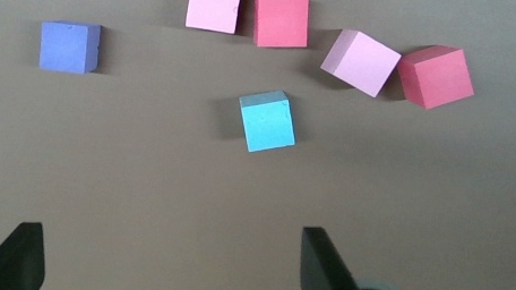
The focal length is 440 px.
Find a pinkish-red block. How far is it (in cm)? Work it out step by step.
Location: (281, 16)
Opposite edges: (255, 21), (308, 21)
Size in pixels = 308 - 255 = 53 px
Real size ≈ 6.4 cm
Depth = focal length · real size / size in pixels = 440 · 6.4 / 53 = 53.1 cm
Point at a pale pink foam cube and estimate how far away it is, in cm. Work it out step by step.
Location: (213, 5)
Opposite edges: (189, 1), (236, 8)
Size in pixels = √((236 - 189)² + (8 - 1)²) = 48 px
Real size ≈ 5.7 cm
Depth = focal length · real size / size in pixels = 440 · 5.7 / 48 = 52.2 cm
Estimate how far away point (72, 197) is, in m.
0.642
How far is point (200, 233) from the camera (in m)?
0.643
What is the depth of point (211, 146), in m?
0.620
